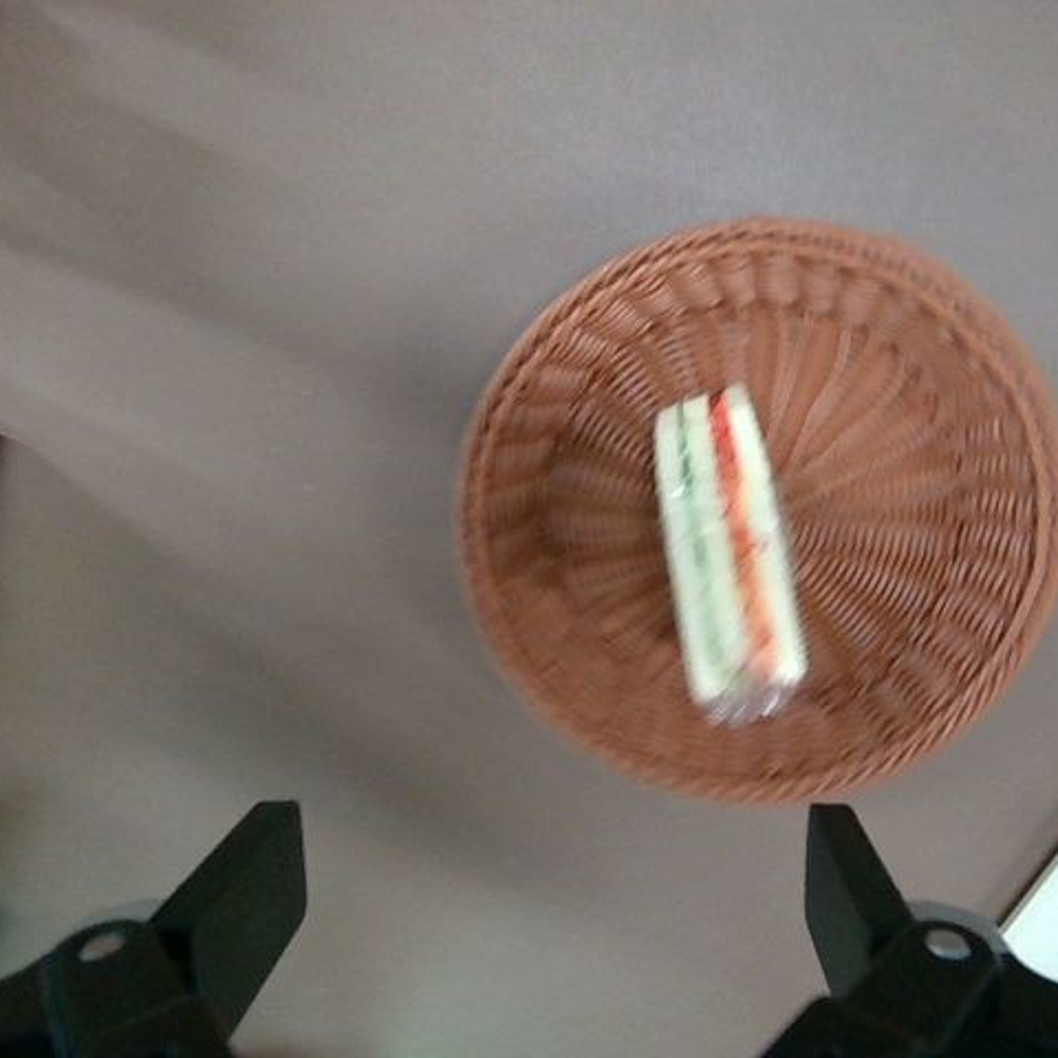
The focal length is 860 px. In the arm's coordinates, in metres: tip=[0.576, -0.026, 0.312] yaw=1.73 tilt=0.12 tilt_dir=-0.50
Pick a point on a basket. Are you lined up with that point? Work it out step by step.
Basket: pixel (907, 413)
Spot straight below the gripper: (641, 491)
Error right in the picture ≈ 0.135 m
Error up in the picture ≈ 0.042 m
Picture right, in the arm's axes = (cos(yaw), sin(yaw)) = (cos(1.73), sin(1.73)) = (-0.159, 0.987)
Picture up, in the arm's axes = (-sin(yaw), cos(yaw)) = (-0.987, -0.159)
Move = error right × picture right + error up × picture up = 0.135 × (-0.159, 0.987) + 0.042 × (-0.987, -0.159) = (-0.063, 0.127) m
Target = tip + move = (0.576, -0.026) + (-0.063, 0.127) = (0.513, 0.101) m
Length of the move = √((-0.063)² + 0.127²) = 0.142 m
Lined up (within 0.02 m)? 0.142 ≥ 0.02, so no
